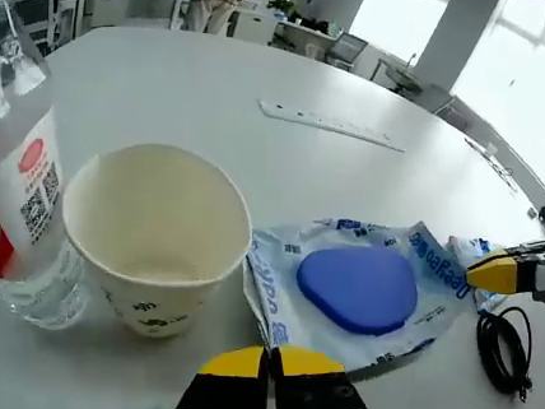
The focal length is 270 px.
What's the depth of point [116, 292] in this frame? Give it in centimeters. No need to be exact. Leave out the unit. 8
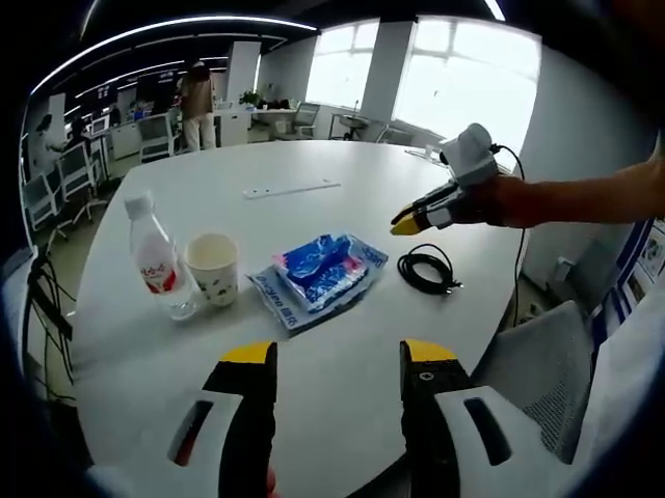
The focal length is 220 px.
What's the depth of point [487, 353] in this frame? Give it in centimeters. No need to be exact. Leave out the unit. 28
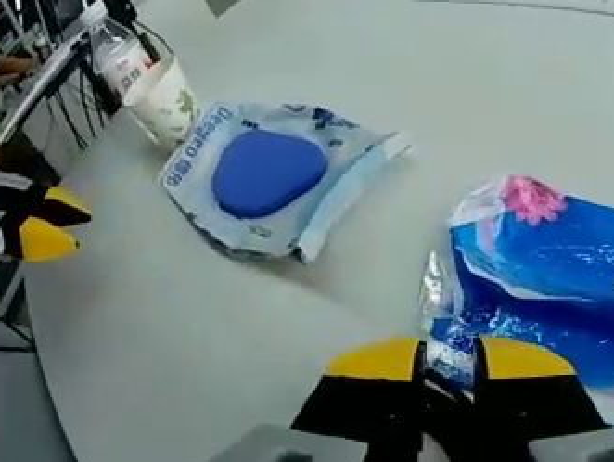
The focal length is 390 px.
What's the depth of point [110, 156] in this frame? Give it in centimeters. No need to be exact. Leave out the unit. 51
